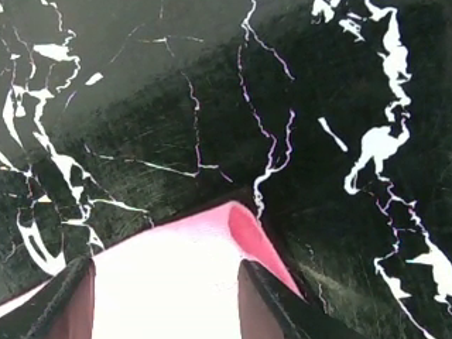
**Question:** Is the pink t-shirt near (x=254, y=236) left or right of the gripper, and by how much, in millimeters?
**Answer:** 27 millimeters right.

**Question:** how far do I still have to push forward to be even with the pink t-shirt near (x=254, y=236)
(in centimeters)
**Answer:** 1.7 centimeters.

